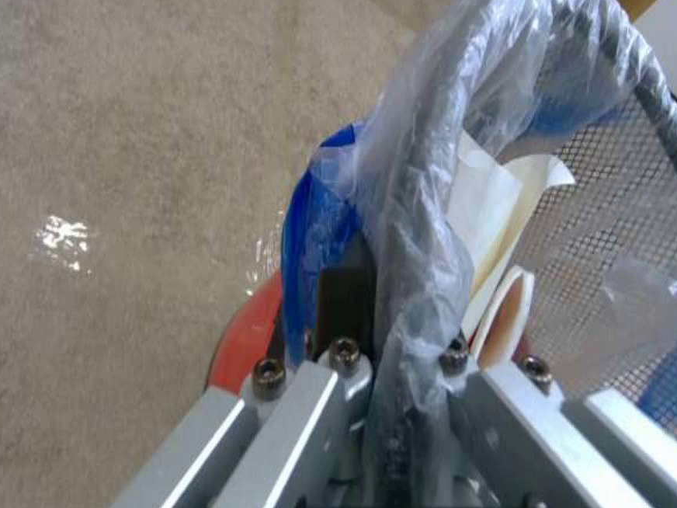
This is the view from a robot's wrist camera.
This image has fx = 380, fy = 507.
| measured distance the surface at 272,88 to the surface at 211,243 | 242 mm |
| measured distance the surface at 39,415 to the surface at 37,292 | 87 mm |
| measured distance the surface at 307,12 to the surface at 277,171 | 306 mm |
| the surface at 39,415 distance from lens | 331 mm |
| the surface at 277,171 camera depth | 557 mm |
